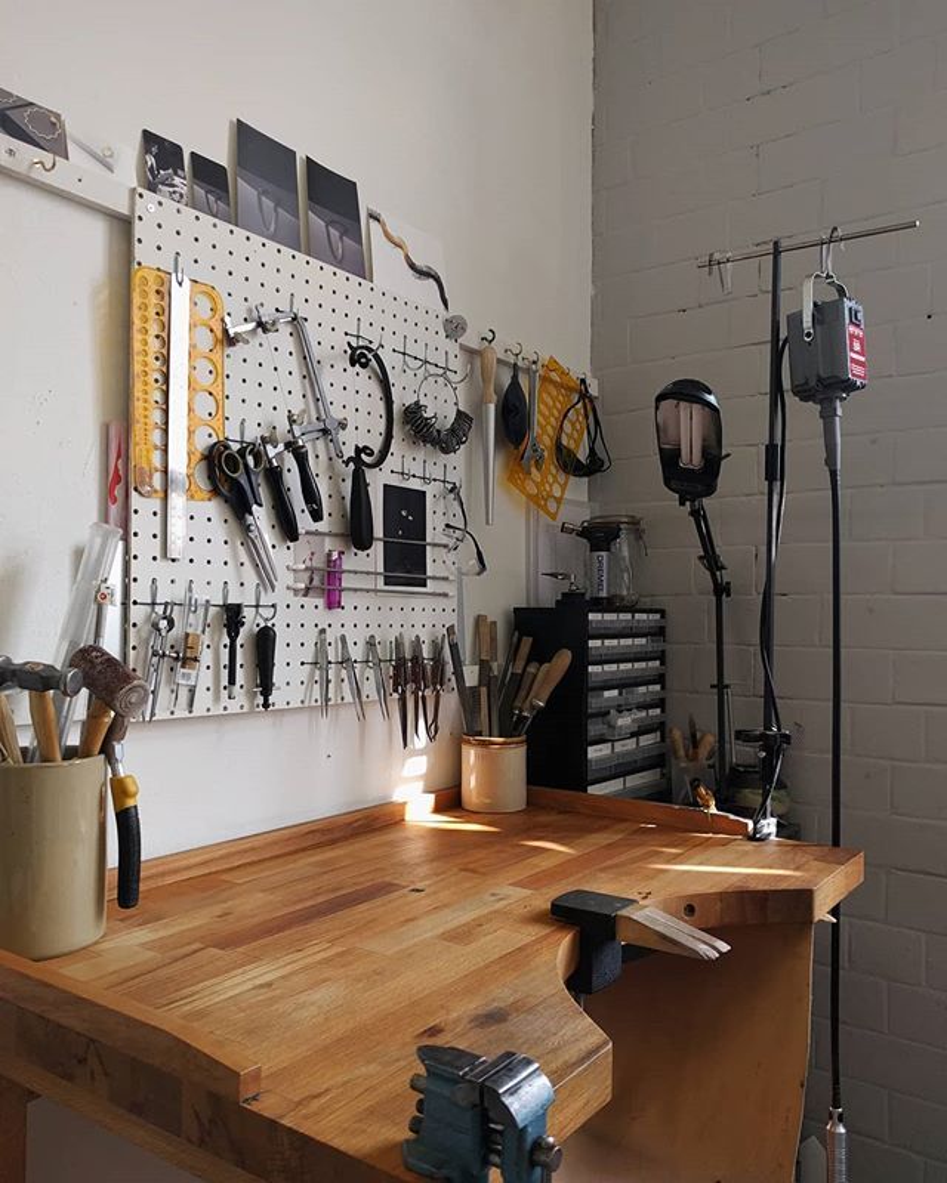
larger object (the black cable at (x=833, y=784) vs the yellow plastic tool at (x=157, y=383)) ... the black cable
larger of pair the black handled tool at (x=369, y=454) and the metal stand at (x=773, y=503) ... the metal stand
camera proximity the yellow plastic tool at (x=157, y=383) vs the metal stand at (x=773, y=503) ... the yellow plastic tool
